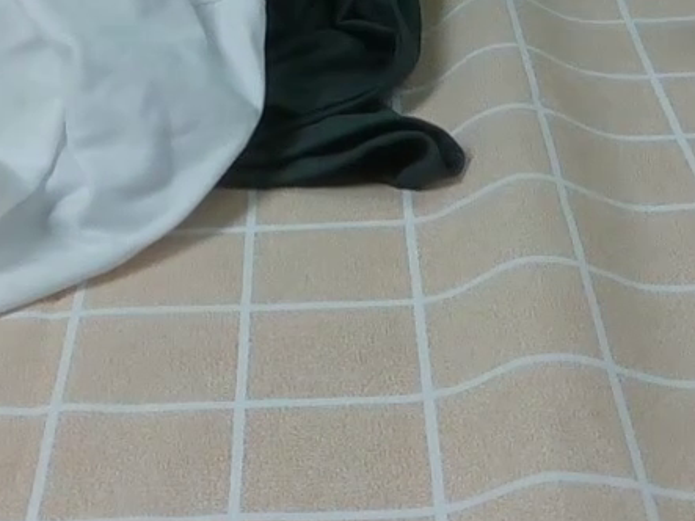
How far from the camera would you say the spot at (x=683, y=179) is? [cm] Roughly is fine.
Roughly 44 centimeters.
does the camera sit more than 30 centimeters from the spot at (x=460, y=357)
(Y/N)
Y.
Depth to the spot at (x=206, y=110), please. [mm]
Roughly 427 millimeters.
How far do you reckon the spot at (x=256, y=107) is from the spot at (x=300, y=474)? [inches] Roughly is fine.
Roughly 6 inches.
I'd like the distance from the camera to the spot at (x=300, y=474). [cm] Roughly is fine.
Roughly 34 centimeters.
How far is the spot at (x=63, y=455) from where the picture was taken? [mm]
Roughly 347 millimeters.
